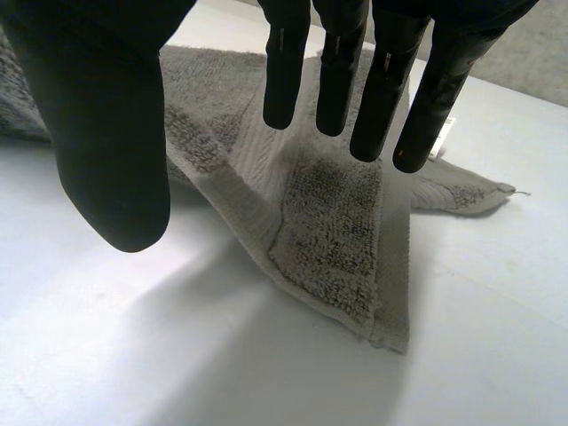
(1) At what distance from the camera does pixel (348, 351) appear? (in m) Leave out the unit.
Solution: 0.132
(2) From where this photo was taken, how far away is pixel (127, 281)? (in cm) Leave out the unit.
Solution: 13.8
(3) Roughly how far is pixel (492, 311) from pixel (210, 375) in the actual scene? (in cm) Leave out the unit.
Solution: 12.9
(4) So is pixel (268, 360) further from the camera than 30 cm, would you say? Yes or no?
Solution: No.
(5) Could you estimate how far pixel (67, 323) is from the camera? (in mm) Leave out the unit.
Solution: 124
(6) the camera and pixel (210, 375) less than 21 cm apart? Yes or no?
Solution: Yes.
